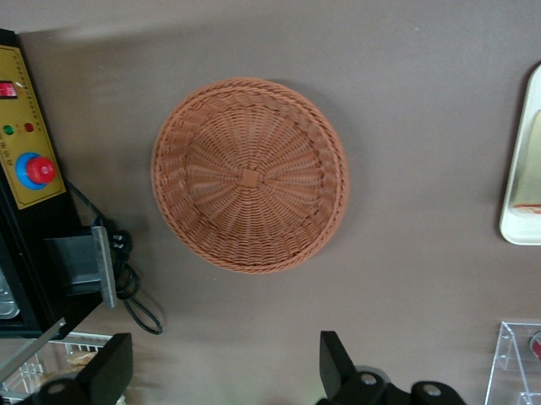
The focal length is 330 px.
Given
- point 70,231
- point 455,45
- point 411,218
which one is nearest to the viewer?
point 455,45

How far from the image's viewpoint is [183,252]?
598 mm

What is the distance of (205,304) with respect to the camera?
630 millimetres

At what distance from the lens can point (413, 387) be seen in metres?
0.108

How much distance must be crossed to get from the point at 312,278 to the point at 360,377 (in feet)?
1.573

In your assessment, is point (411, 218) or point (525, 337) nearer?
point (411, 218)

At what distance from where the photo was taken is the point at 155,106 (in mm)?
514

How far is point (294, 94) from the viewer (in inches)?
16.73

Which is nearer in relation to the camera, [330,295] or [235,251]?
[235,251]

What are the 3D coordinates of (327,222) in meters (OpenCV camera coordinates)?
(0.081, 0.023, 0.484)

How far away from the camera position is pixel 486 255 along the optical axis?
1.711 ft

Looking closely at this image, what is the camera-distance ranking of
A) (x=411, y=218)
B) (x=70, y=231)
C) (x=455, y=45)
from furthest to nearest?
(x=70, y=231)
(x=411, y=218)
(x=455, y=45)

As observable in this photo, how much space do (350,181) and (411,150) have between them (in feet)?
0.325

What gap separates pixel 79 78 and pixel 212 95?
0.793ft

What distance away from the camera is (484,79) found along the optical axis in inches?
17.34

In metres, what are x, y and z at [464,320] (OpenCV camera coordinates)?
(0.333, 0.197, 0.565)

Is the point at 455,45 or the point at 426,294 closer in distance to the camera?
the point at 455,45

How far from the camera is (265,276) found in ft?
1.938

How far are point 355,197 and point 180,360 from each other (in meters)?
0.502

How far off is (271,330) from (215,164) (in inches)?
13.28

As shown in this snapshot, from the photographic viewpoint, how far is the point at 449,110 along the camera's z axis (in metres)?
0.459

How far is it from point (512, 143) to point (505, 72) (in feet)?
0.318

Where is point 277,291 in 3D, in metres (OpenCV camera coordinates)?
(0.009, 0.155, 0.597)
